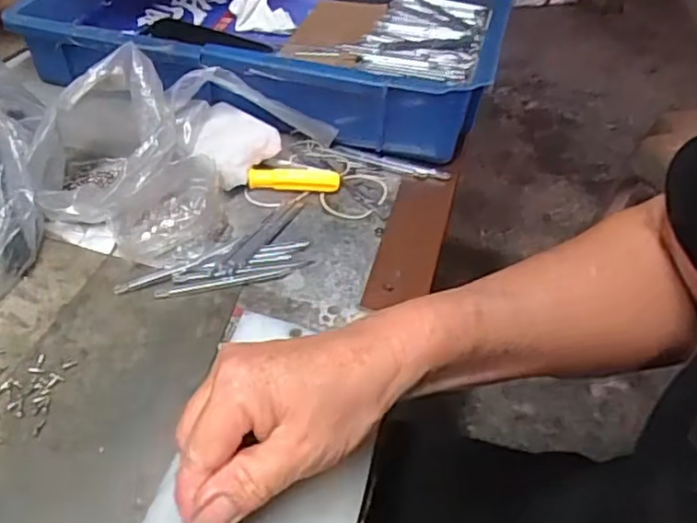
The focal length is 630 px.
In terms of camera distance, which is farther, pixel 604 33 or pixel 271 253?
pixel 604 33

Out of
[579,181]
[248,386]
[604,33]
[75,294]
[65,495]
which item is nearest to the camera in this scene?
[248,386]

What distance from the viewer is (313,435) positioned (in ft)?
0.900

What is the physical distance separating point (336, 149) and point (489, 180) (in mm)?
994

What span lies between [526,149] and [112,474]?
1.343 meters

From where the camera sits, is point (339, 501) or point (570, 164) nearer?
point (339, 501)

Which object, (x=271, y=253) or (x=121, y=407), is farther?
(x=271, y=253)

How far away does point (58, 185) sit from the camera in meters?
0.446

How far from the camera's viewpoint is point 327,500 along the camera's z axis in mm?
323

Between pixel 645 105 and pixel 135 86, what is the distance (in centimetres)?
152.4

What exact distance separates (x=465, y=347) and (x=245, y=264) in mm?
166

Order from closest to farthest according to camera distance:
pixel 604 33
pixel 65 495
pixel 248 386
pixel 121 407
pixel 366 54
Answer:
pixel 248 386 → pixel 65 495 → pixel 121 407 → pixel 366 54 → pixel 604 33

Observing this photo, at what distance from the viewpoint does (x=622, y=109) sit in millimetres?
1624

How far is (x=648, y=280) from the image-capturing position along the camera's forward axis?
13.67 inches

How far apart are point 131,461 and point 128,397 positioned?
37 mm

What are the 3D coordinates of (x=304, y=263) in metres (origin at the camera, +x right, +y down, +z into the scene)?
(-0.032, 0.000, 0.437)

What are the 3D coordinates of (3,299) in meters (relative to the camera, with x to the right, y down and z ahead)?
(-0.226, 0.026, 0.389)

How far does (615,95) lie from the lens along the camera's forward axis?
165.6 centimetres

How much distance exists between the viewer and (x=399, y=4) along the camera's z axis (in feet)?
2.144

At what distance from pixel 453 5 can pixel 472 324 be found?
0.446 meters

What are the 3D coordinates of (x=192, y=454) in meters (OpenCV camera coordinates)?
(-0.067, 0.080, 0.275)

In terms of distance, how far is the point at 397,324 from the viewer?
1.011ft

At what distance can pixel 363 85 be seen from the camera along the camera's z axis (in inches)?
18.12
